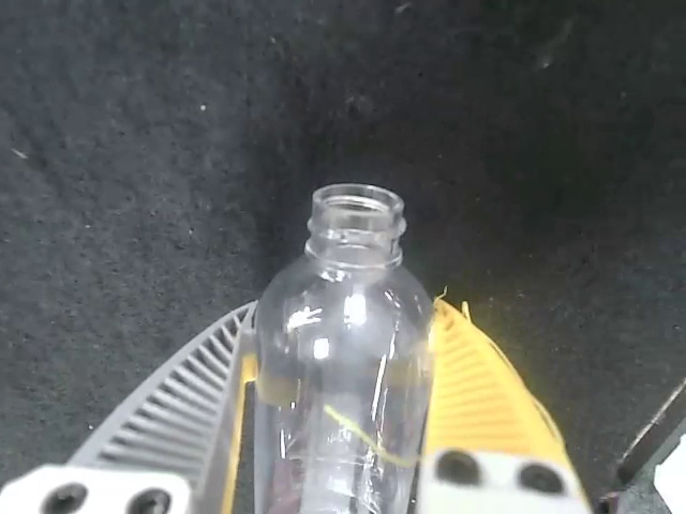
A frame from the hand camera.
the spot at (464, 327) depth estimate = 11.5 cm
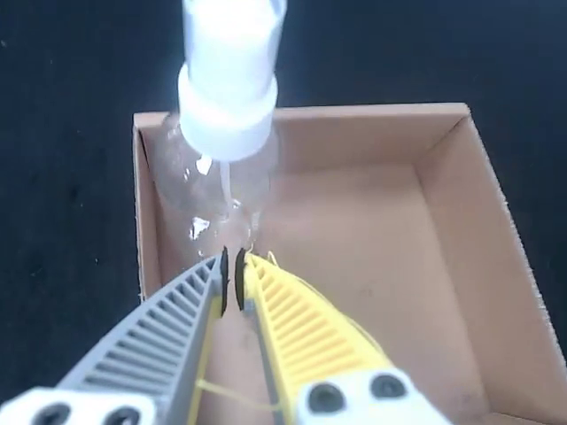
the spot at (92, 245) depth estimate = 19.9 cm
